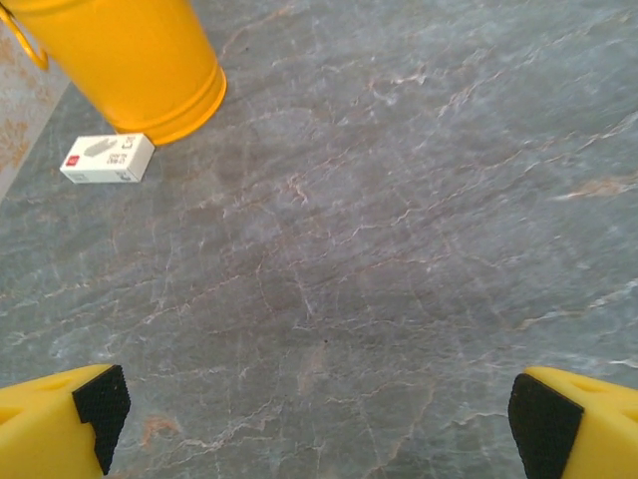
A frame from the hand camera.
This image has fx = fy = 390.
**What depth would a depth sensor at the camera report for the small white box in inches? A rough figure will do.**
10 inches

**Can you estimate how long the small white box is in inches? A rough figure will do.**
2 inches

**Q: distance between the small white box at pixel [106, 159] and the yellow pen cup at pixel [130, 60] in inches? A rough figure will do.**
3 inches

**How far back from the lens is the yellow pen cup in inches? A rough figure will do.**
9 inches

